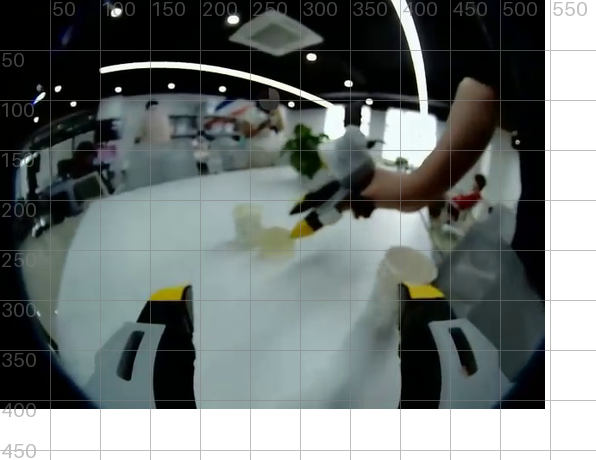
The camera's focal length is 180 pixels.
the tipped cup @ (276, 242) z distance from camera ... 33.0 cm
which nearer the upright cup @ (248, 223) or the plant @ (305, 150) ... The upright cup
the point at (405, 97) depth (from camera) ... 327.2 cm
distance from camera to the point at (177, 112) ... 363.7 cm
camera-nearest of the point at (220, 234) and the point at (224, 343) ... The point at (224, 343)
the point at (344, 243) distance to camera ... 41.2 cm
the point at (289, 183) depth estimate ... 96.4 cm
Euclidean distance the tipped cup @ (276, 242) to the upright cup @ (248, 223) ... 7.0 cm
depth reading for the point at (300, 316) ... 22.0 cm
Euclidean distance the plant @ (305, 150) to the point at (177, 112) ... 479.4 cm
